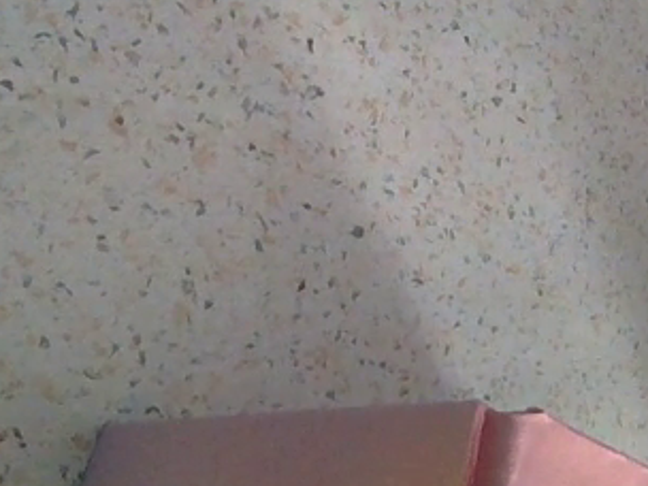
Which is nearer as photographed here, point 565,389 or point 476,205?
point 476,205

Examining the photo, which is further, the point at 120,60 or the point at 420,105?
the point at 420,105

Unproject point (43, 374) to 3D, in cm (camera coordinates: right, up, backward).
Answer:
(-5.4, -2.5, -16.2)

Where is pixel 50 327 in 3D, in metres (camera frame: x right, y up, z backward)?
(-0.053, -0.016, -0.163)

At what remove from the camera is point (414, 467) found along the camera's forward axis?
0.324 ft

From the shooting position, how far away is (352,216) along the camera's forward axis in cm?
21.3

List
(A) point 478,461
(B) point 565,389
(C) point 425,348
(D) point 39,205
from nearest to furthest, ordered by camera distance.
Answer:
(A) point 478,461 < (D) point 39,205 < (C) point 425,348 < (B) point 565,389

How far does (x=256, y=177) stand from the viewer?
19.5 centimetres

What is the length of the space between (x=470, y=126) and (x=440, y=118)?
1.3cm

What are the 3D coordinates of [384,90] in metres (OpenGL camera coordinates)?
(0.017, 0.041, -0.223)

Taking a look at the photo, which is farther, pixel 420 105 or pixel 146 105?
pixel 420 105

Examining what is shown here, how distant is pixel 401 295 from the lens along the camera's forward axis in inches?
8.75

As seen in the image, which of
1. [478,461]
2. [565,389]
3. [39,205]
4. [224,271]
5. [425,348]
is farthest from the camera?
[565,389]

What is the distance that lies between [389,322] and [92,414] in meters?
0.08

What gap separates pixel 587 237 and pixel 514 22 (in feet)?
0.25

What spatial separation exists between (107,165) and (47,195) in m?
0.01

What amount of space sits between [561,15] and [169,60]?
0.15m

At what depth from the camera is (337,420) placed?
0.11 metres

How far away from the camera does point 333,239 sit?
0.21m

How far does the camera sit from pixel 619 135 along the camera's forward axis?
0.965 ft

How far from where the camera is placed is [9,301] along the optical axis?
15.9 cm

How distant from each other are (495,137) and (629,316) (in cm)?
9.1

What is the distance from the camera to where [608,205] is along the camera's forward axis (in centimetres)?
28.7
